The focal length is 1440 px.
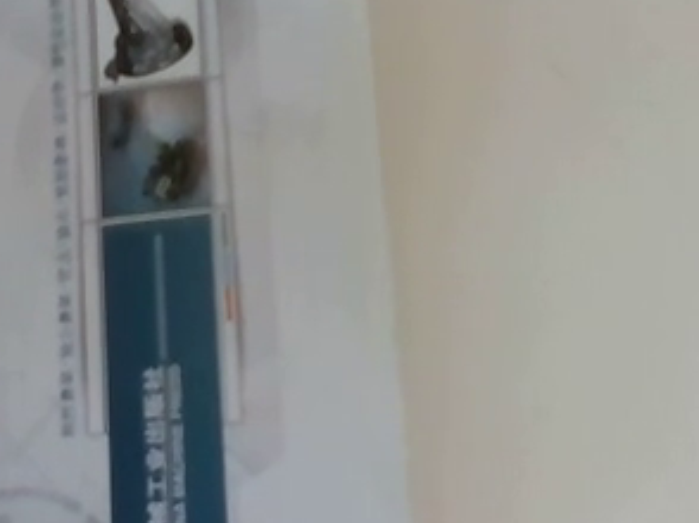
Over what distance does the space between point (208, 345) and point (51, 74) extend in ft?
0.18

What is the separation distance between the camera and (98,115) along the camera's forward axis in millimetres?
239

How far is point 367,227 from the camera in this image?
22.7 centimetres

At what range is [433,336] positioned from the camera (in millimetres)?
285

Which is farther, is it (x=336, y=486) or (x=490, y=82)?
(x=490, y=82)

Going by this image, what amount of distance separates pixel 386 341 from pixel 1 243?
0.07m

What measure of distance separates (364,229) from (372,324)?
0.02 m

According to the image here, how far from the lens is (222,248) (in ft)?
0.75

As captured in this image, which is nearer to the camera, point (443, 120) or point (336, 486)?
point (336, 486)

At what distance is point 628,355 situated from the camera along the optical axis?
280 mm

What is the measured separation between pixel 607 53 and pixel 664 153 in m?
0.02

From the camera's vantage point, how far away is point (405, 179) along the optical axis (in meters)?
0.29

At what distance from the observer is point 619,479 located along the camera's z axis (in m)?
0.28

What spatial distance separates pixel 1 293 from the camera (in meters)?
0.23

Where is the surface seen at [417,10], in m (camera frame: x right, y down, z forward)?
(0.014, -0.052, 0.302)

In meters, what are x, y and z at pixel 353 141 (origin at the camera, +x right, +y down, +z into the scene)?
(0.001, -0.019, 0.232)

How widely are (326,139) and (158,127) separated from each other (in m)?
0.03

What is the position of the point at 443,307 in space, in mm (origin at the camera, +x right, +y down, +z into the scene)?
(18, 9, 286)

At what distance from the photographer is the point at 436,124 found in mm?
295
